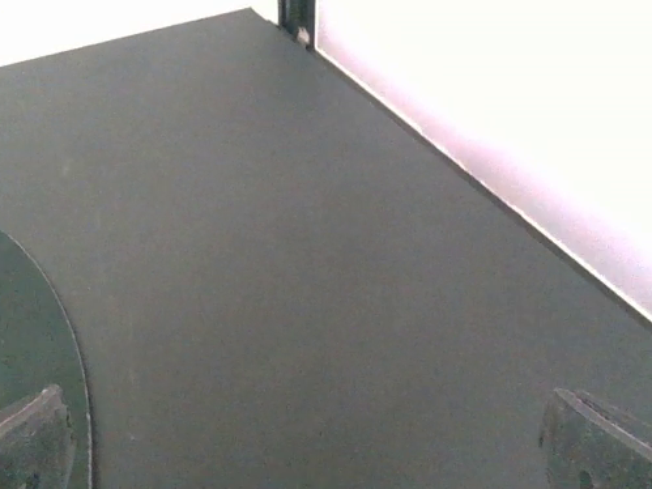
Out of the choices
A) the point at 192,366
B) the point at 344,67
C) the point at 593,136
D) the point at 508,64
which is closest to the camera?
the point at 192,366

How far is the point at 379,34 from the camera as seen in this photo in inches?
17.54

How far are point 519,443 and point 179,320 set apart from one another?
16.0 cm

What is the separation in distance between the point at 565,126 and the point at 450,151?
115 millimetres

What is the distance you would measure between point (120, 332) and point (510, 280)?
0.653 feet

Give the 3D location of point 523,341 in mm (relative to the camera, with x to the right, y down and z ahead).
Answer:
(93, 46, 247)

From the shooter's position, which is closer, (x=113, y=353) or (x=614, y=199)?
(x=113, y=353)

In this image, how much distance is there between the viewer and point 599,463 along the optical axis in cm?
8.0

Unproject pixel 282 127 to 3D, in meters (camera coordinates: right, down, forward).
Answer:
(-0.031, -0.083, 0.364)

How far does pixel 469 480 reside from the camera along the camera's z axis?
0.20 metres

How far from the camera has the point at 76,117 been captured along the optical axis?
366 millimetres

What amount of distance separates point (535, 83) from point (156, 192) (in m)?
0.24

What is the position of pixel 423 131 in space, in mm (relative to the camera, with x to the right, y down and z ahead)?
(83, -97, 445)

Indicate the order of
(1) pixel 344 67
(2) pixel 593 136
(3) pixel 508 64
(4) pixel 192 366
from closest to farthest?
(4) pixel 192 366 < (2) pixel 593 136 < (3) pixel 508 64 < (1) pixel 344 67

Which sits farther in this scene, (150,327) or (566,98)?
(566,98)

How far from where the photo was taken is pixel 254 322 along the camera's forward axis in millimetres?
248

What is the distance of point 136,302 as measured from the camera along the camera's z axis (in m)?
0.25

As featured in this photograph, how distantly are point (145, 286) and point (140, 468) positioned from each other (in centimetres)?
9.4

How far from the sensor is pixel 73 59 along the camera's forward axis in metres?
0.43

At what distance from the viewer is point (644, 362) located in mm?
242

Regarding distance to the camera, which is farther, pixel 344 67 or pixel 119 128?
pixel 344 67

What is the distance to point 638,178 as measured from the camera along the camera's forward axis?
289 mm

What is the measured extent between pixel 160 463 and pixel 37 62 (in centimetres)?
38.0
